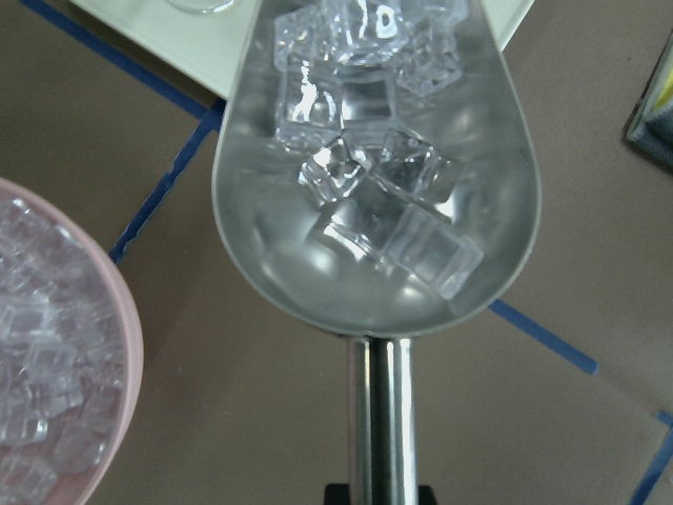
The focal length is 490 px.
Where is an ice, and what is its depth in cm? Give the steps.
Position in the image: (426, 246)
Endpoints: (397, 225), (468, 276)
Size in the image = sqrt((468 - 397)**2 + (276 - 225)**2) = 87 px
Real size ~ 3.1 cm
Distance from the camera = focal length * real size / size in the image = 490 * 3.1 / 87 = 17.5 cm
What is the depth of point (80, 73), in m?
0.347
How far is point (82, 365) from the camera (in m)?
0.271
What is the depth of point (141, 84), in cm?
34.8
